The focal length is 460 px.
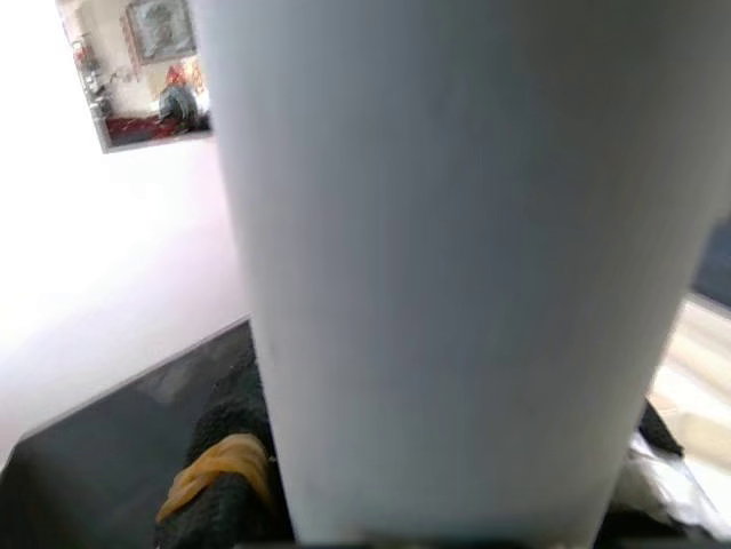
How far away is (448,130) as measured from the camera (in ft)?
0.126

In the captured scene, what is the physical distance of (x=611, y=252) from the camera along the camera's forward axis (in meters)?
0.043

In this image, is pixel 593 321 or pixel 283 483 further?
pixel 283 483

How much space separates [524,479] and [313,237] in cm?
3.9

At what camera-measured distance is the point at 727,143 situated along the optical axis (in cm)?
4.1

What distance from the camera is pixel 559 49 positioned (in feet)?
0.120

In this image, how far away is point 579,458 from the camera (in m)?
0.056

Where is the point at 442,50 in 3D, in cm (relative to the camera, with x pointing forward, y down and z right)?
(3.7, -1.7, 0.6)

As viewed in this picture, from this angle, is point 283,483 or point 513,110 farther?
point 283,483

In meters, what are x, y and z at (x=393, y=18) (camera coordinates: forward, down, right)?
(0.036, -0.020, 0.002)

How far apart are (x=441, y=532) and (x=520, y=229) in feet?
0.143

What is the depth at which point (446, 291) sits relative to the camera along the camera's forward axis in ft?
0.145

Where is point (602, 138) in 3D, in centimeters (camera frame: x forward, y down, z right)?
(3.9, -1.1, 2.0)

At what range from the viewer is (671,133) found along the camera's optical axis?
3.9 cm

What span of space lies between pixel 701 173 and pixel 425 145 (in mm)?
26

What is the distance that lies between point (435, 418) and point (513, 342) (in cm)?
1.3

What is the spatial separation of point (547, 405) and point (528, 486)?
0.013m

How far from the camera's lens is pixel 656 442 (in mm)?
68

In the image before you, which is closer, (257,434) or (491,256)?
(491,256)

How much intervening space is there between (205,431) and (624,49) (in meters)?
0.071

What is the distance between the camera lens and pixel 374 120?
1.56 inches
